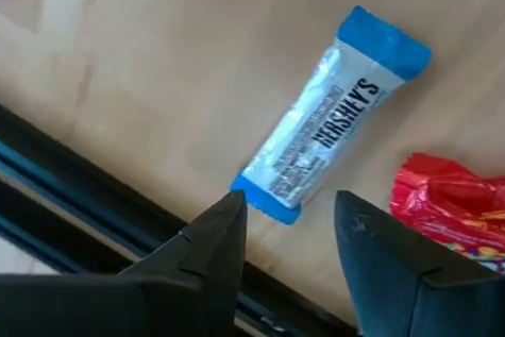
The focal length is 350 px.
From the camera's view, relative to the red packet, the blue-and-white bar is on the left.
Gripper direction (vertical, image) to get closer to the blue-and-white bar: up.
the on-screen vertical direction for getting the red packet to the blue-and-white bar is up
